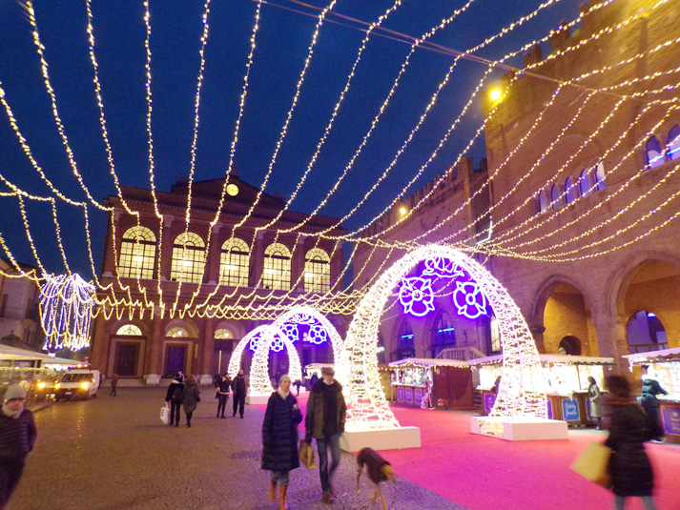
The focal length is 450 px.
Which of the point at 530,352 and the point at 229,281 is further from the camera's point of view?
the point at 229,281

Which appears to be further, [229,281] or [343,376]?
[229,281]

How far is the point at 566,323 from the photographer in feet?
65.6

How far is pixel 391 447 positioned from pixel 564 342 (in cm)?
1532

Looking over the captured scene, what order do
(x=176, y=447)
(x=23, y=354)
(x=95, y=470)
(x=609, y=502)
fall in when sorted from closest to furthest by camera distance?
(x=609, y=502), (x=95, y=470), (x=176, y=447), (x=23, y=354)

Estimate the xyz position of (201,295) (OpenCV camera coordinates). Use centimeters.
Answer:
(-1000, 297, 3288)

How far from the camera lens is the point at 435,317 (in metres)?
26.2

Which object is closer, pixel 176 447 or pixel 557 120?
pixel 176 447

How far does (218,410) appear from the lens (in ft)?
46.2

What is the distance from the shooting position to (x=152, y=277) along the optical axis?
107 feet

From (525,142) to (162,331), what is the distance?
25.4 meters

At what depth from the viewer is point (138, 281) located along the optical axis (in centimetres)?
3125

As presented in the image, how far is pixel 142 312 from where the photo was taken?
97.8 ft

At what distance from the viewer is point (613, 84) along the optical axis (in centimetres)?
1622

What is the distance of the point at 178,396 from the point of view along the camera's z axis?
38.8ft

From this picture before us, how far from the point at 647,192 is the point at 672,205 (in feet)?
2.95

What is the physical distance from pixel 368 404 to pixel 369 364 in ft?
2.60

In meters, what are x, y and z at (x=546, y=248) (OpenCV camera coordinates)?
(8.32, -0.27, 18.36)

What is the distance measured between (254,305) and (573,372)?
24.2m

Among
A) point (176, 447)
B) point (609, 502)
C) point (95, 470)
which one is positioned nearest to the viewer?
point (609, 502)

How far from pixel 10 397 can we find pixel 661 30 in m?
19.3

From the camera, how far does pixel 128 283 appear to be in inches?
1245

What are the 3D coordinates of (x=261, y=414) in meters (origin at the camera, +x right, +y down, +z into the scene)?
(-2.62, 5.33, 15.22)
